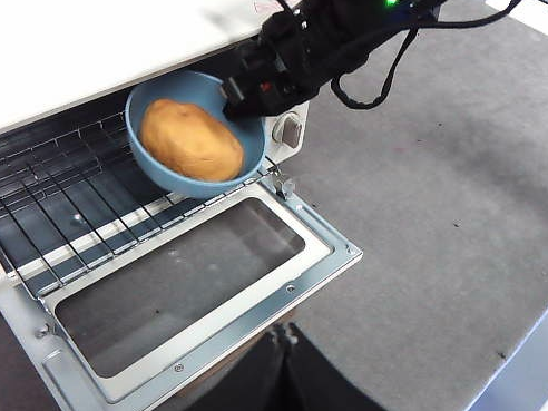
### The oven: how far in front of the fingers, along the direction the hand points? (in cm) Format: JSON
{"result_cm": 34.4}

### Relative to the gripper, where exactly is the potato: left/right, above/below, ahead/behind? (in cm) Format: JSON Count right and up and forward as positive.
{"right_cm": -9.0, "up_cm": 0.2, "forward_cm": 33.3}

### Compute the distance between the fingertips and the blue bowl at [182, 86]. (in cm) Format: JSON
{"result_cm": 38.9}

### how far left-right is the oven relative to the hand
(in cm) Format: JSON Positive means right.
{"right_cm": -15.4}

